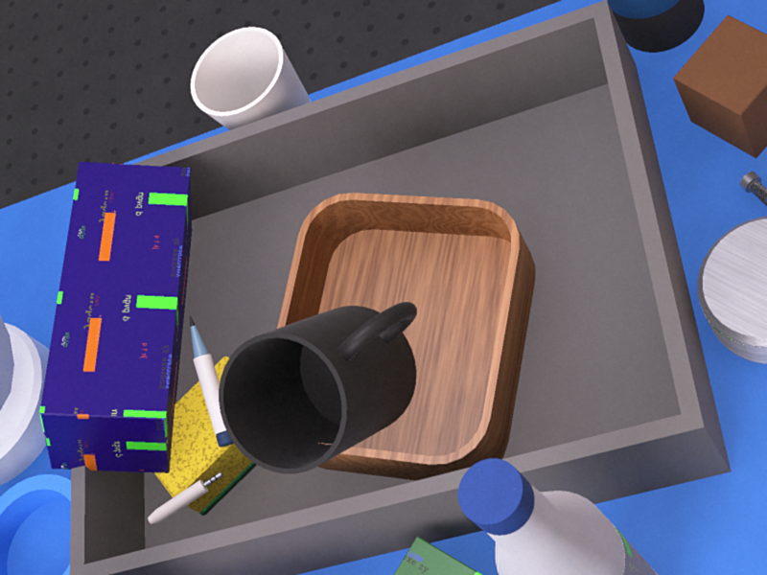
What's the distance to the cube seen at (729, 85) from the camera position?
Measured from the camera, the cube seen at (729, 85) is 866 millimetres away.

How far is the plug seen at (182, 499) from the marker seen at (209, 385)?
Measured in 3D, the distance from the plug seen at (182, 499) to the marker seen at (209, 385) is 75 millimetres.

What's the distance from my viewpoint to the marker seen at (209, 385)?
Along the camera's viewing axis, the marker seen at (209, 385) is 908 millimetres out.

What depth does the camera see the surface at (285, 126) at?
As far as I can tell, the surface at (285, 126) is 971 millimetres from the camera.

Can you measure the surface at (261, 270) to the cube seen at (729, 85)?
The Euclidean distance from the surface at (261, 270) to the cube seen at (729, 85) measures 352 millimetres.

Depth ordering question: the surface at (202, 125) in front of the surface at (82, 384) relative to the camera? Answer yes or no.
no

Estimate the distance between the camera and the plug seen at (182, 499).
The plug seen at (182, 499) is at a depth of 905 millimetres.

